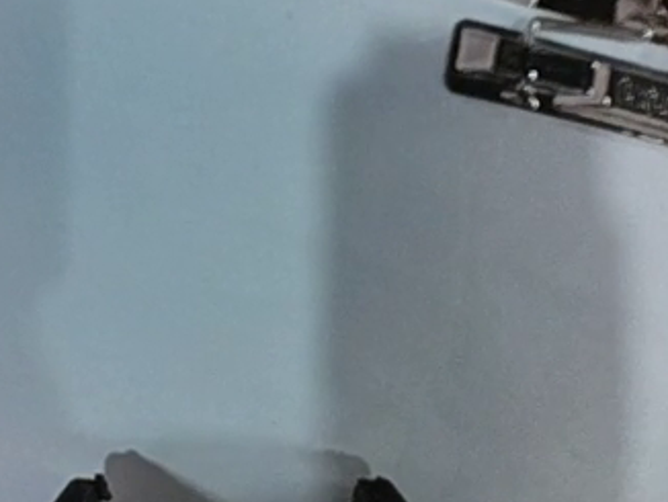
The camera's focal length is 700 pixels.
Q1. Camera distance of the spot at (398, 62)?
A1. 3.8 inches

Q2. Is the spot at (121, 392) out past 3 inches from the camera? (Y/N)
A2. Y

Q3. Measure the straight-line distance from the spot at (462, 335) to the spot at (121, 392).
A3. 2.0 inches

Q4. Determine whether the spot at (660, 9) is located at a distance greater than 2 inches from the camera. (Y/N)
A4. Y

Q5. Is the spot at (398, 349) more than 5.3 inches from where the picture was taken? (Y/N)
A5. N

